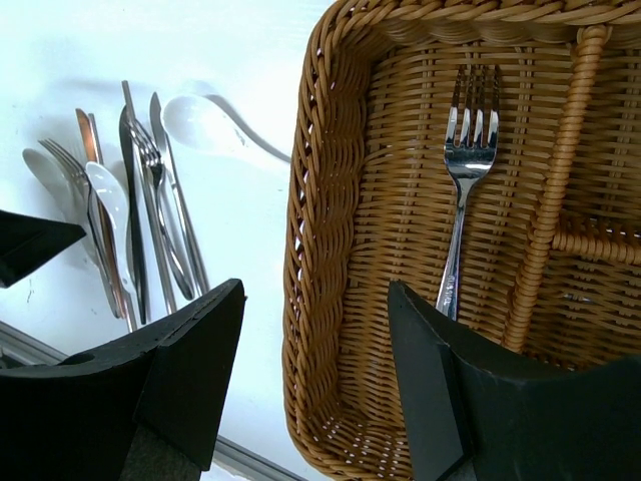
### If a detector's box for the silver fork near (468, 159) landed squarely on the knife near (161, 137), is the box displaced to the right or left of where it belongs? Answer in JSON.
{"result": "left"}

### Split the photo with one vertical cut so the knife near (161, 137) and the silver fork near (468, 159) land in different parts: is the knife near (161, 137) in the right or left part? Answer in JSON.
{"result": "left"}

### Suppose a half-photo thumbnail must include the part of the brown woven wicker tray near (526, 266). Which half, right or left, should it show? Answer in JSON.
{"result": "right"}

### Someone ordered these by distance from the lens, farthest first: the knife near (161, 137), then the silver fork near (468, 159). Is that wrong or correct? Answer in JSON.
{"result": "correct"}

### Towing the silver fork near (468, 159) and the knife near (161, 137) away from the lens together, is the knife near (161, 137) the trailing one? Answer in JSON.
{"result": "no"}

